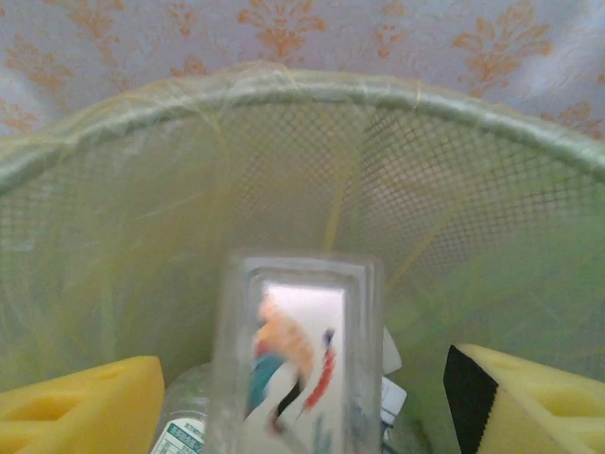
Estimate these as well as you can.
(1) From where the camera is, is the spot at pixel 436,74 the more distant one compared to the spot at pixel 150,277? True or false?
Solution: true
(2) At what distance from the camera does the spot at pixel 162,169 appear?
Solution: 5.0 in
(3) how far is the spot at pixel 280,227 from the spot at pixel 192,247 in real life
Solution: 1.6 in
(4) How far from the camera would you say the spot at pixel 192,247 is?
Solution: 6.5 in
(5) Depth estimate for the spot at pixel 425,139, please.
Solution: 5.1 in
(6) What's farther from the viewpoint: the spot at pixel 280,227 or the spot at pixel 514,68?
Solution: the spot at pixel 514,68
